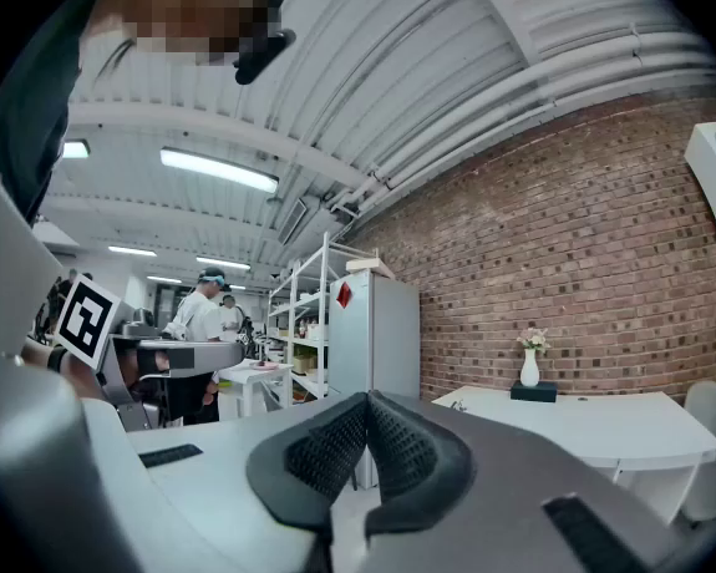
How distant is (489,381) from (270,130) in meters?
2.901

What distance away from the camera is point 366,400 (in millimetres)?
97

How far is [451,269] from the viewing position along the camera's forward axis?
141.7 cm

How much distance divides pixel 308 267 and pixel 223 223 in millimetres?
2090

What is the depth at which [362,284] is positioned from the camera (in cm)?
126.6

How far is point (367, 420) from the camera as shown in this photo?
0.095 m

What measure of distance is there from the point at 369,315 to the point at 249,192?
254.4 centimetres

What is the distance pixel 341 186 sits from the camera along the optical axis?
2371 millimetres

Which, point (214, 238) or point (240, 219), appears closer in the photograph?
point (240, 219)

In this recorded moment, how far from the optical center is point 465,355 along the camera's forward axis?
1200 millimetres

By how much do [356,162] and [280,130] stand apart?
0.900m

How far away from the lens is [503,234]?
3.629 ft

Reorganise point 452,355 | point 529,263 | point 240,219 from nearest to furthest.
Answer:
point 529,263 < point 452,355 < point 240,219

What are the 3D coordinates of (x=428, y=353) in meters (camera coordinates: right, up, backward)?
(0.586, -0.551, -1.449)

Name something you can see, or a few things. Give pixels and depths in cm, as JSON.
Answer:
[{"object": "dark box", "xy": [534, 393], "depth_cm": 67.6}]

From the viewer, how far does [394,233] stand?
2037mm

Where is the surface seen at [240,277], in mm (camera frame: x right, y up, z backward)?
(-3001, 262, -4478)

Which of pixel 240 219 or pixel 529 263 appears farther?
pixel 240 219
